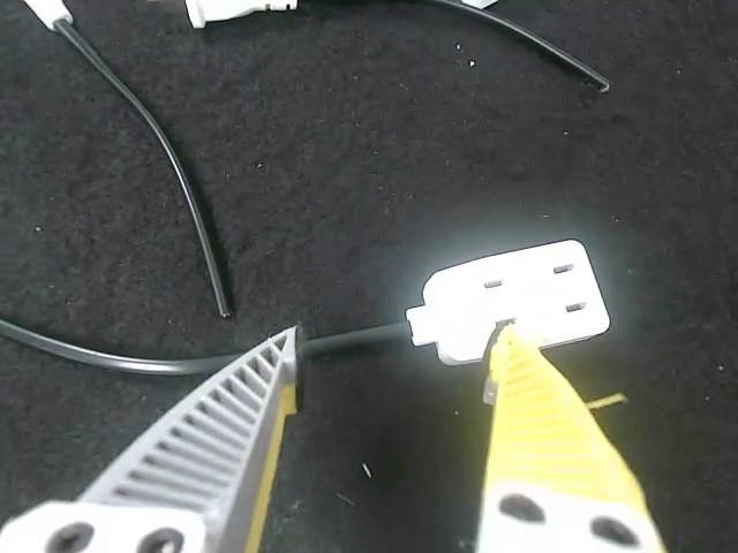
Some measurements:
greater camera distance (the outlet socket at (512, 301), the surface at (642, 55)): surface at (642, 55)
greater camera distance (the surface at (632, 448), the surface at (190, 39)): surface at (190, 39)
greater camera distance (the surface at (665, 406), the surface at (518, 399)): surface at (665, 406)
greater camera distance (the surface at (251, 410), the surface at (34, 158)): surface at (34, 158)
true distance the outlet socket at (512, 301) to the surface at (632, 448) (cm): 5.9
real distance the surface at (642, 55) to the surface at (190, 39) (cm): 17.5
